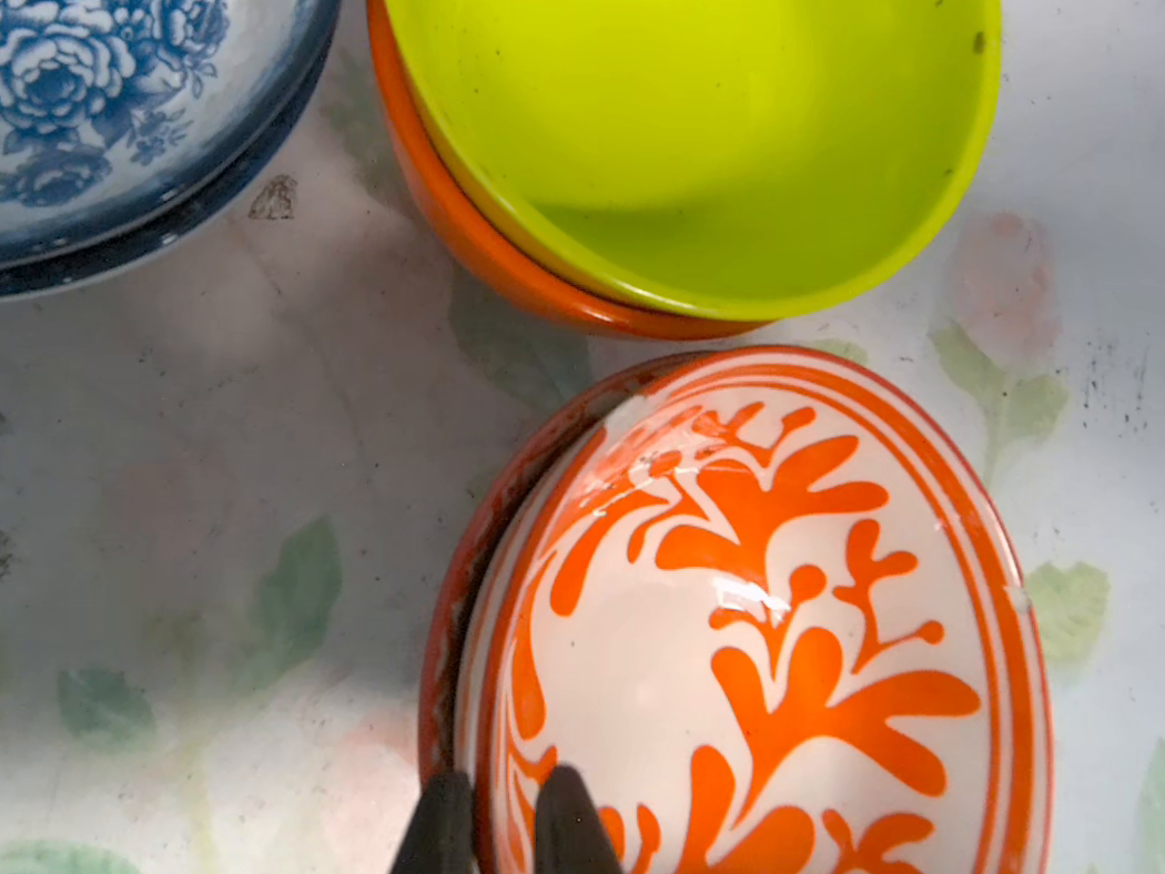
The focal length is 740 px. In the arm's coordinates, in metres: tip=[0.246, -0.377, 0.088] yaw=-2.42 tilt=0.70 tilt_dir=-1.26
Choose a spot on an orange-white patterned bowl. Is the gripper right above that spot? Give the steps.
Orange-white patterned bowl: pixel (767, 660)
Going straight down, the gripper lands at: (496, 769)
Gap right in the picture ~ 0.069 m
Gap up in the picture ~ 0.002 m
Picture right, in the arm's axes = (cos(yaw), sin(yaw)) = (cos(-2.42), sin(-2.42)) = (-0.751, -0.661)
Picture up, in the arm's axes = (-sin(yaw), cos(yaw)) = (0.661, -0.751)
Move = gap right * picture right + gap up * picture up = 0.069 * (-0.751, -0.661) + 0.002 * (0.661, -0.751) = (-0.050, -0.047) m
Goal = tip + move = (0.246, -0.377) + (-0.050, -0.047) = (0.196, -0.424) m
Distance to move = sqrt((-0.050)**2 + (-0.047)**2) = 0.069 m
Lined up (within 0.02 m)? 0.069 >= 0.02, so no
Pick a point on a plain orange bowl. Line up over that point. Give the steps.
Plain orange bowl: pixel (465, 223)
Going straight down, the gripper lands at: (496, 769)
Gap right in the picture ~ -0.001 m
Gap up in the picture ~ 0.075 m
Picture right, in the arm's axes = (cos(yaw), sin(yaw)) = (cos(-2.42), sin(-2.42)) = (-0.751, -0.661)
Picture up, in the arm's axes = (-sin(yaw), cos(yaw)) = (0.661, -0.751)
Move = gap right * picture right + gap up * picture up = -0.001 * (-0.751, -0.661) + 0.075 * (0.661, -0.751) = (0.050, -0.056) m
Goal = tip + move = (0.246, -0.377) + (0.050, -0.056) = (0.296, -0.433) m
Distance to move = sqrt(0.050**2 + (-0.056)**2) = 0.075 m
Lined up before moving (within 0.02 m)? 0.075 >= 0.02, so no
